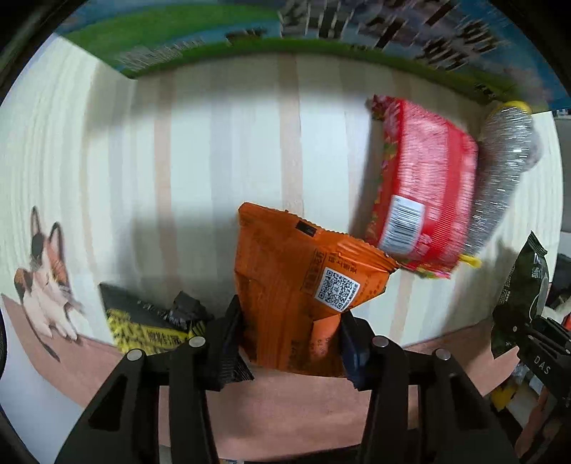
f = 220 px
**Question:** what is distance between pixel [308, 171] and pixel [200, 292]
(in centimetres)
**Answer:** That's roughly 10.8cm.

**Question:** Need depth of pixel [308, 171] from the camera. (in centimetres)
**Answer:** The depth is 12.9cm.

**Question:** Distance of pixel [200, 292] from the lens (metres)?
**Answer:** Close to 0.144m.

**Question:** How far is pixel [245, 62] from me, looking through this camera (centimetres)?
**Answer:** About 11.0cm from the camera.

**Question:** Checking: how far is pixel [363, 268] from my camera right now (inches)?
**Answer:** Maybe 3.0in.

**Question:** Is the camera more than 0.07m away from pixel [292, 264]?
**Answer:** yes

